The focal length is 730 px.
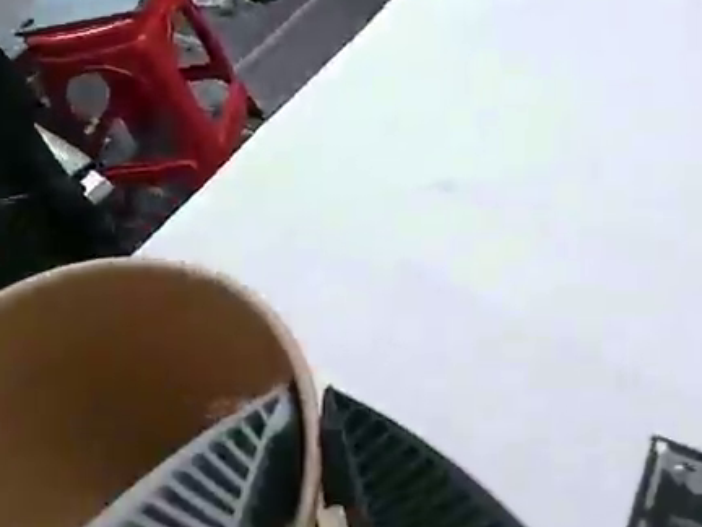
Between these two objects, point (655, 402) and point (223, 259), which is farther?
point (223, 259)

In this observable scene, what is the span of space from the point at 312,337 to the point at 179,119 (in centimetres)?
113.5

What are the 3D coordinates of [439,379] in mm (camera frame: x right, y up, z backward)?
(45, -59, -375)

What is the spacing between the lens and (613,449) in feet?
1.091

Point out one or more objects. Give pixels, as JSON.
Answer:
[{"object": "red stool", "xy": [127, 74]}, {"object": "paper cup", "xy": [36, 422]}]

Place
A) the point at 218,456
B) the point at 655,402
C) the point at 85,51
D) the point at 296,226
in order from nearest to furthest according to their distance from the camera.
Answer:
the point at 218,456 → the point at 655,402 → the point at 296,226 → the point at 85,51

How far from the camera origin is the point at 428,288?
16.10 inches

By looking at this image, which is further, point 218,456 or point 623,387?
point 623,387

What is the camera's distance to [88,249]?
0.738 meters

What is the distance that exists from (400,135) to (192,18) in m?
1.228

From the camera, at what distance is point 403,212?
44.7cm

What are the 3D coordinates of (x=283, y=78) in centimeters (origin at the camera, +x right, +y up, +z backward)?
(-16.8, 46.0, -182.9)

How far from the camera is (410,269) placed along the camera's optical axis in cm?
42.1

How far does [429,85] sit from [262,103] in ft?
4.427

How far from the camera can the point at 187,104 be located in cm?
144.3

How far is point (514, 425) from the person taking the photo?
13.80 inches

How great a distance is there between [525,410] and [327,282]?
0.457ft

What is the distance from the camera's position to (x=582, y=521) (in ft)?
1.044
